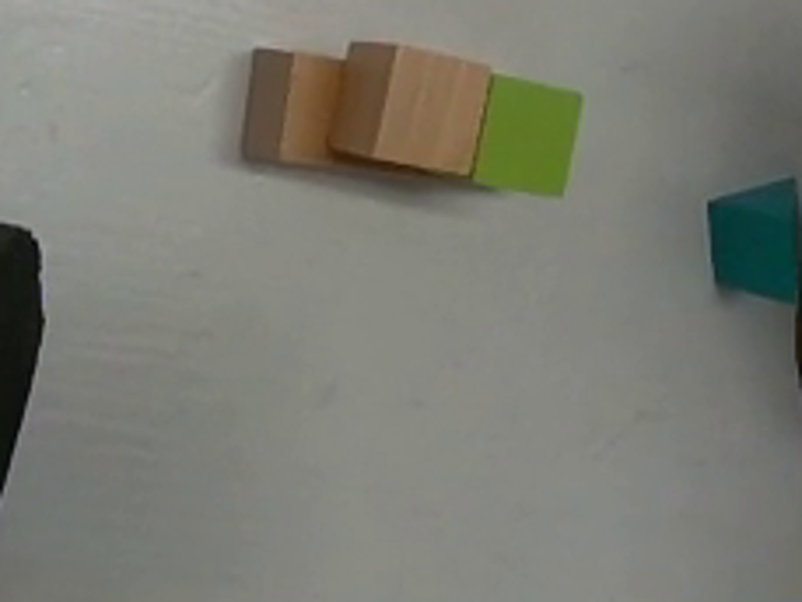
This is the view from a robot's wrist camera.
[request] Which is closer to where the photo was taken from, the teal block at (754, 225) or the lime-green cube at (530, 131)?
[reply] lime-green cube
[request] Width of the tan cube at (411, 103) please. Use centimetres.
[reply] 3.2
